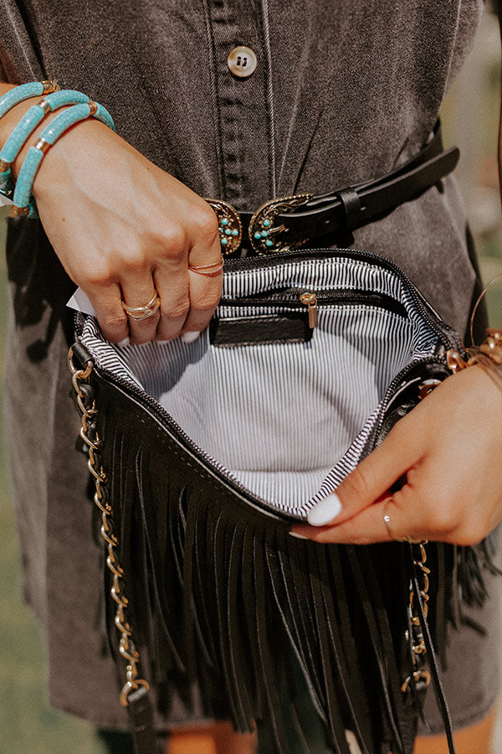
In camera coordinates, the black leather belt at (x=333, y=206) has a depth of 21.5 inches.
Measured from the camera, the spot at pixel (x=213, y=97) is 21.0 inches away.
The silver concho belt buckle at (x=258, y=224) and the turquoise beaded bracelet at (x=44, y=147) sit about 5.2 inches from each other.
The depth at the silver concho belt buckle at (x=258, y=224) is 21.6 inches.
Along the camera's viewing axis, the turquoise beaded bracelet at (x=44, y=147) is 19.1 inches out.
